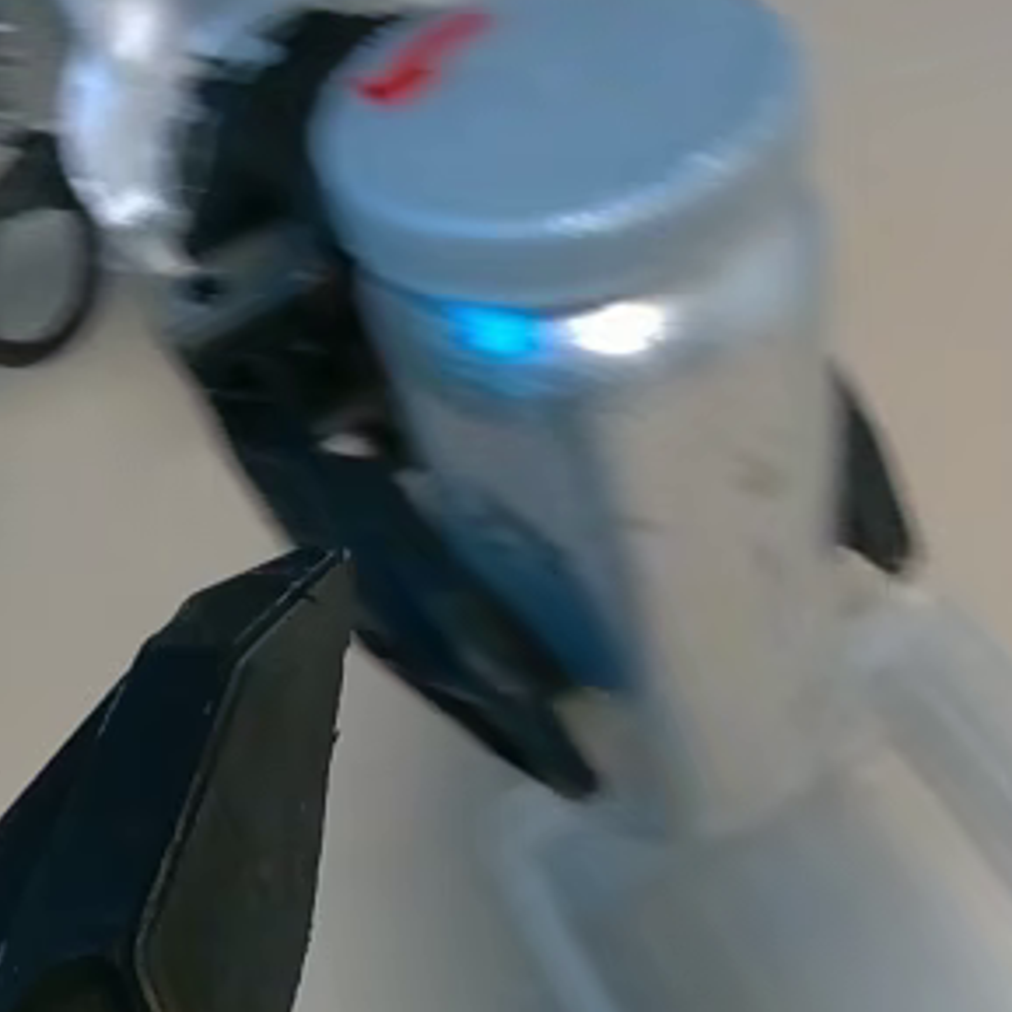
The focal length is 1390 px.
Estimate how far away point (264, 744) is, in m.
0.100
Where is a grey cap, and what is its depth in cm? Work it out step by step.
Pixel: (544, 141)
Edge pixels: (325, 188), (799, 93)
Size in the image = √((799 − 325)² + (188 − 93)²) = 483 px
Real size ≈ 4.7 cm
Distance = focal length × real size / size in the image = 1390 × 4.7 / 483 = 13.5 cm
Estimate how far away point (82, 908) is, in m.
0.079
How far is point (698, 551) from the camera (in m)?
0.160
